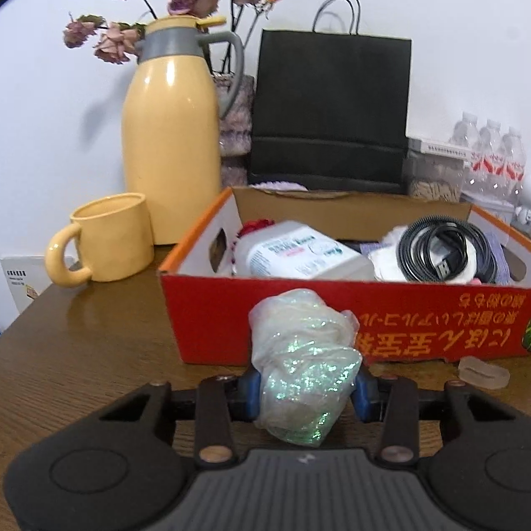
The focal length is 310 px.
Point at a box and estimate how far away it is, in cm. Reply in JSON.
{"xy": [407, 321], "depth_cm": 18.1}
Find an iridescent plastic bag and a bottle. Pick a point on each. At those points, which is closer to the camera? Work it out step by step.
Iridescent plastic bag: pixel (306, 357), depth ≈ 11.8 cm
Bottle: pixel (516, 156), depth ≈ 50.8 cm
Compare the depths: 11.8 < 50.8
Answer: iridescent plastic bag
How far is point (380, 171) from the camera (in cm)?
47.8
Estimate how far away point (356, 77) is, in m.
0.404
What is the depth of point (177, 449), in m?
0.139
